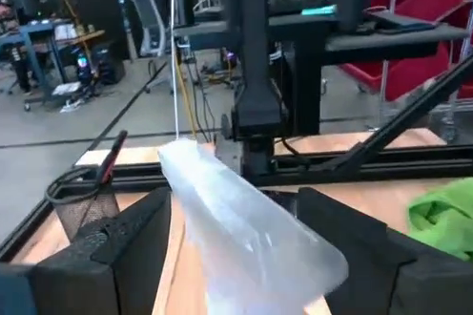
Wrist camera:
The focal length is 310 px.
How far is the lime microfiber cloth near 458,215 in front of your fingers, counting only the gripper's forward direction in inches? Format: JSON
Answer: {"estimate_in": 7.3}
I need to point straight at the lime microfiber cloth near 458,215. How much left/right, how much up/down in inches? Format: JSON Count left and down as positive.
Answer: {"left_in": -10.2, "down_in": 4.9}
